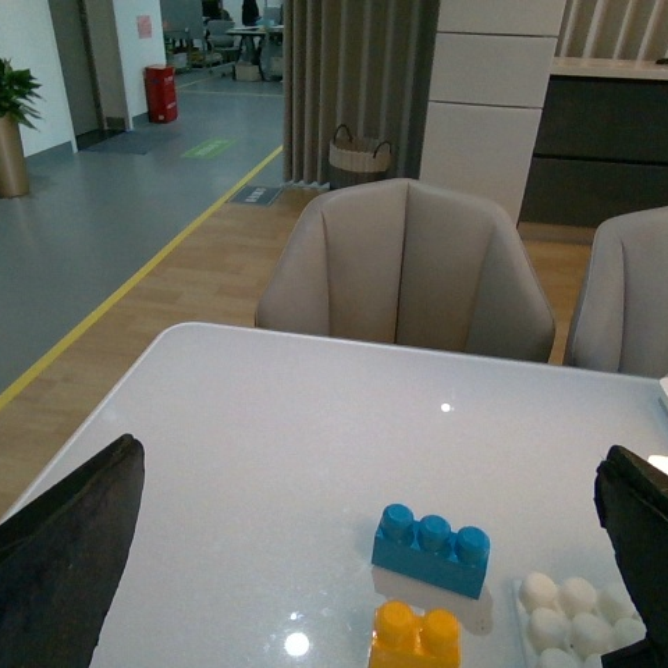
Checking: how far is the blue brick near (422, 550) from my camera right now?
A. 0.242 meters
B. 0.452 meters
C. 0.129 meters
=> B
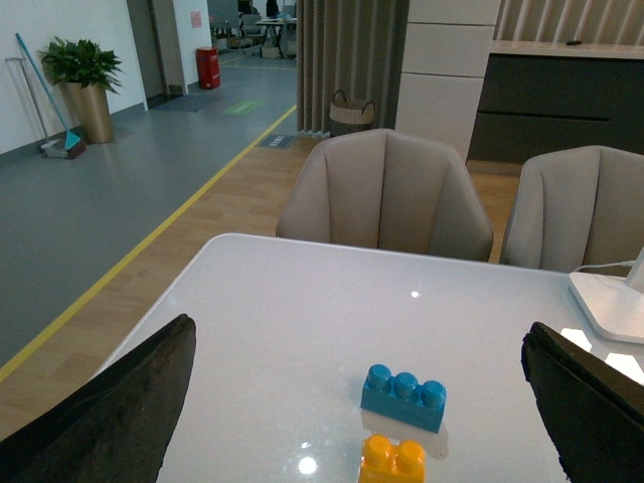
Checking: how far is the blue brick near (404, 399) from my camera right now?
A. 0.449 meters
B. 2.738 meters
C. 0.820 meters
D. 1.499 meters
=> A
